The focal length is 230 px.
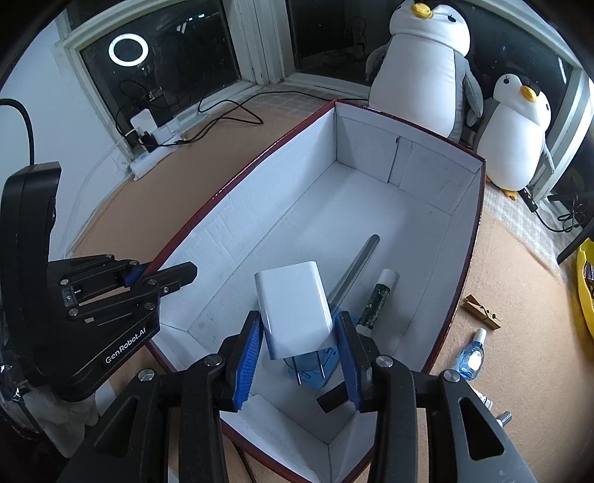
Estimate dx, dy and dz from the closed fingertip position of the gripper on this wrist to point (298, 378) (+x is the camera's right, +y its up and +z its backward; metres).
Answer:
(-0.001, -0.070, -0.055)

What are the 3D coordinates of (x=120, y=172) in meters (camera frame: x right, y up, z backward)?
(-0.377, 0.183, -0.352)

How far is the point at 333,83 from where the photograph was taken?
44.2 centimetres

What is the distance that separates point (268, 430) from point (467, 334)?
8.42 inches

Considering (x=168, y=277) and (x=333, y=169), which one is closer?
(x=168, y=277)

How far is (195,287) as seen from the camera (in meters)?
0.201

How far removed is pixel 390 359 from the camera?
7.7cm

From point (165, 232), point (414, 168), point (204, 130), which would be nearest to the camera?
point (414, 168)

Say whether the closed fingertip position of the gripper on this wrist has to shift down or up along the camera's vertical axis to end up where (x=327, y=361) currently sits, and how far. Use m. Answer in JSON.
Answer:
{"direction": "down", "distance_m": 0.055}

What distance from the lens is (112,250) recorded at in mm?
288

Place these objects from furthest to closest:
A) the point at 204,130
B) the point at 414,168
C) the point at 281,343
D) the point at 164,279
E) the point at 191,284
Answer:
the point at 204,130, the point at 414,168, the point at 191,284, the point at 164,279, the point at 281,343

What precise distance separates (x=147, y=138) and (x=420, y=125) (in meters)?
0.501

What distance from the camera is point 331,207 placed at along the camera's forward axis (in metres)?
0.274

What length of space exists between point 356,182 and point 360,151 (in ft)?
0.144

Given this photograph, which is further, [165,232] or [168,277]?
[165,232]

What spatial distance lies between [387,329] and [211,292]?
0.182 metres

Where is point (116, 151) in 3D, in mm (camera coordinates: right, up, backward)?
(-372, 220, -321)

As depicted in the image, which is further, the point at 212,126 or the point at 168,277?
the point at 212,126

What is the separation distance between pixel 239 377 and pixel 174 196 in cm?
33.7

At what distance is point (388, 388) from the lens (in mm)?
62

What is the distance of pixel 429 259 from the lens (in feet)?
0.753

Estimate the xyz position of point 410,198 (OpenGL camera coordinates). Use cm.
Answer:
(14.8, 7.9, -27.0)

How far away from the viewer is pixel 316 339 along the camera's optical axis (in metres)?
0.107

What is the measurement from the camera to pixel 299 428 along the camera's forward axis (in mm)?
161

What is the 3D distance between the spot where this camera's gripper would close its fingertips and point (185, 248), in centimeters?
10.6

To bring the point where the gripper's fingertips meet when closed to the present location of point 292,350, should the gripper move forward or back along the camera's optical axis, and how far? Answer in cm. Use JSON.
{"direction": "back", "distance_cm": 2.4}

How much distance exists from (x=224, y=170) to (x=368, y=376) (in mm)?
348
